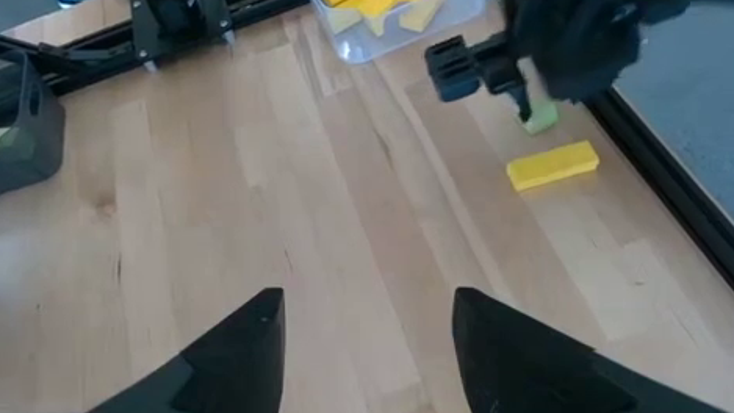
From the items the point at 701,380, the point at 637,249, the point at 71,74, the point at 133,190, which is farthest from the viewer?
the point at 71,74

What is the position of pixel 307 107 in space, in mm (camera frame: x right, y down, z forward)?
(-67, -109, 559)

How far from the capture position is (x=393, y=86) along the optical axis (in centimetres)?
55.9

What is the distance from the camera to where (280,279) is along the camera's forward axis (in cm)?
45.2

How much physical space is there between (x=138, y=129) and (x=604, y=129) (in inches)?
19.55

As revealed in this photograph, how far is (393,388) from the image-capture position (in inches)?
15.39

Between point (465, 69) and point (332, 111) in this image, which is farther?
point (332, 111)

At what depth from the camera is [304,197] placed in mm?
496

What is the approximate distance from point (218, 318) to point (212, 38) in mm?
363

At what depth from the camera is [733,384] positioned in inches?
14.48

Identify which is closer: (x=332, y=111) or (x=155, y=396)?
(x=155, y=396)

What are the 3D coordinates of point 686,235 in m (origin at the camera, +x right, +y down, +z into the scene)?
(0.256, 0.024, 0.430)

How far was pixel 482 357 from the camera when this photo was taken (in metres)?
0.09

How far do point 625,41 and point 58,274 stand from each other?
1.735ft

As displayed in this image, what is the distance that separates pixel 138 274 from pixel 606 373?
47.8cm

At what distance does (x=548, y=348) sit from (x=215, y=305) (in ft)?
1.34

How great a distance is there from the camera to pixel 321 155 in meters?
0.52

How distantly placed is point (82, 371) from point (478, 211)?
38.5 centimetres

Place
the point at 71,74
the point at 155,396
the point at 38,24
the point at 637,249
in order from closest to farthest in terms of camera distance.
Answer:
the point at 155,396 < the point at 637,249 < the point at 71,74 < the point at 38,24

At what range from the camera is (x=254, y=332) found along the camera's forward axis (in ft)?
0.27

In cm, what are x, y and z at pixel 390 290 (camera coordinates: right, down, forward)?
(1.9, 7.2, 43.5)

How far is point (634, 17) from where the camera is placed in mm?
362

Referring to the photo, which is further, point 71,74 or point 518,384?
point 71,74
